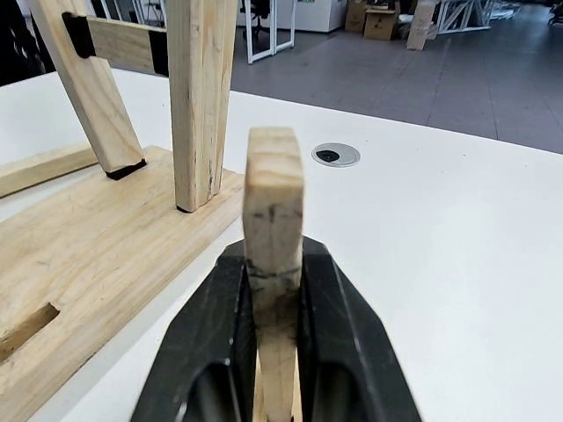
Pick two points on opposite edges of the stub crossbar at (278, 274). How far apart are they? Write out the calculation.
True size ≈ 1.3 cm
Endpoints: (248, 273), (301, 275)
Size in pixels = √((301 − 248)² + (275 − 273)²) = 53 px
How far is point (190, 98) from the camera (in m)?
0.15
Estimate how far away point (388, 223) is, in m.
0.23
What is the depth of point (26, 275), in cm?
16.6
